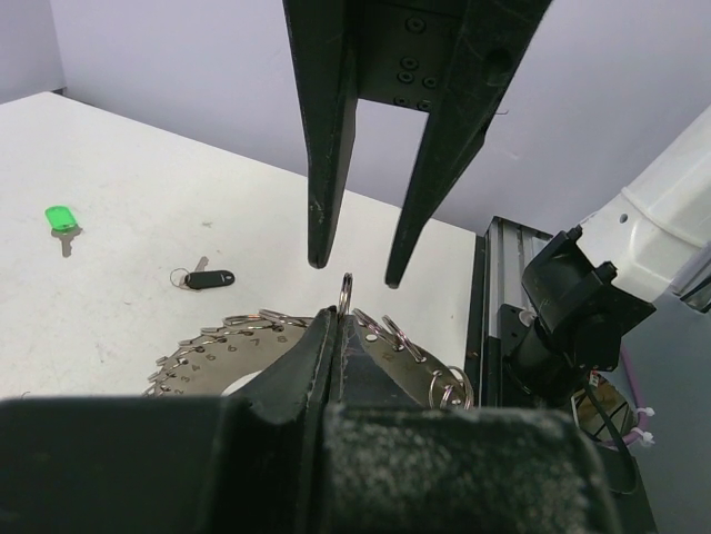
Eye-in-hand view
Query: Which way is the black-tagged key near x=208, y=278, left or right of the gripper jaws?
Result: left
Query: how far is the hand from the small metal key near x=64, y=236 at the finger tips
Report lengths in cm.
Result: 41.3 cm
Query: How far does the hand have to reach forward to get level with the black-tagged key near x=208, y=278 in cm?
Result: 18.6 cm
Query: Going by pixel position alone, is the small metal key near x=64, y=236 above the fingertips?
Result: yes
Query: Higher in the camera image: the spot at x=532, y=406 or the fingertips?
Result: the fingertips
